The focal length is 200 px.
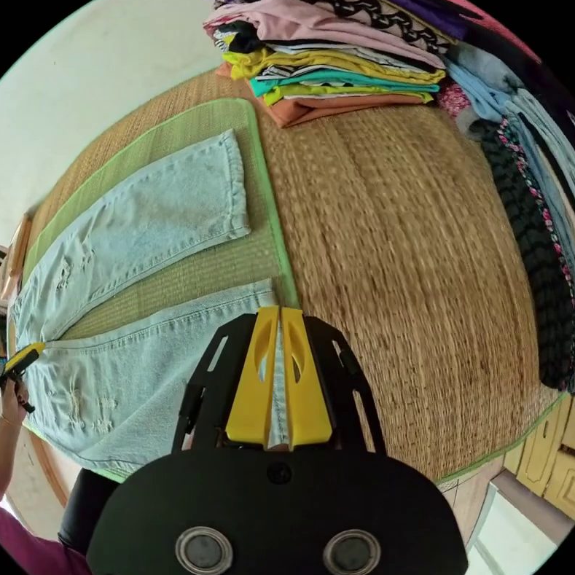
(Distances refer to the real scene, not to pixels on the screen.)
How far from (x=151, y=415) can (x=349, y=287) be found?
1.130 ft

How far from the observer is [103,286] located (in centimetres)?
30.5

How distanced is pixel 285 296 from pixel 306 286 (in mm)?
28

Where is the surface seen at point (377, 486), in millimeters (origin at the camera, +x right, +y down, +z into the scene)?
(25, 51, 34)

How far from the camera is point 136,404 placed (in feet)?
0.789

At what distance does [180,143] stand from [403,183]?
1.452 ft

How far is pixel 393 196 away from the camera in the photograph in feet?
0.843

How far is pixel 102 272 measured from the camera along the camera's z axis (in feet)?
1.034

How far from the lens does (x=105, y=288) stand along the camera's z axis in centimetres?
30.3

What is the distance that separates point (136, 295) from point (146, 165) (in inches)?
12.49

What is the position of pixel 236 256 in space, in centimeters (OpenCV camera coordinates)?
(-6.8, -4.3, 26.9)

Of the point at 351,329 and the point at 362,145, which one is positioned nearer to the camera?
the point at 351,329

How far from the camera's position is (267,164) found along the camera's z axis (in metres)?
0.301

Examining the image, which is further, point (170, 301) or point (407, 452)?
point (170, 301)

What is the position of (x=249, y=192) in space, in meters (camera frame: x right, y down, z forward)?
(-0.055, -0.143, 0.289)

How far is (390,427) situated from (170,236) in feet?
1.351

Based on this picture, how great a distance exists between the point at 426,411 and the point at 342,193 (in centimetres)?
30.5

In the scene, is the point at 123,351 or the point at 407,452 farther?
the point at 123,351

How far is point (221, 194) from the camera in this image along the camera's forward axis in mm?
296

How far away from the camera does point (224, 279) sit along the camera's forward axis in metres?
0.263

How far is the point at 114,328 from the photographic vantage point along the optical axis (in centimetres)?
28.0
